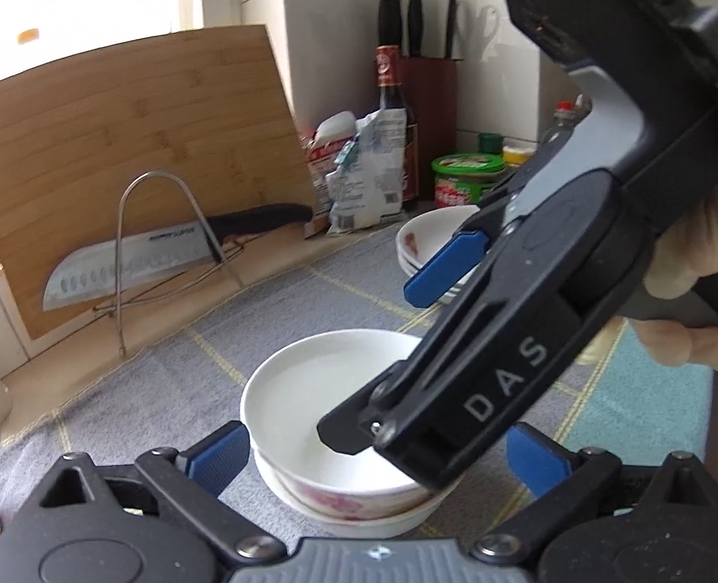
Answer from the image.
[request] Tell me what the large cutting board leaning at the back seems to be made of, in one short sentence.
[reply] The cutting board seems to be made of wood or bamboo.
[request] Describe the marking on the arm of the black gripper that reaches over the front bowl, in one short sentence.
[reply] The letters "DAS" are printed on it in a light color.
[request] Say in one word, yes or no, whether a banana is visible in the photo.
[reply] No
[request] Please tell me whether the spot at (227, 212) or the flower-printed bowl seen at (351, 501) is farther from the camera.
[reply] The spot at (227, 212)
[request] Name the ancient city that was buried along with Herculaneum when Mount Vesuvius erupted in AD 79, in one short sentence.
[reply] The city was Pompeii.
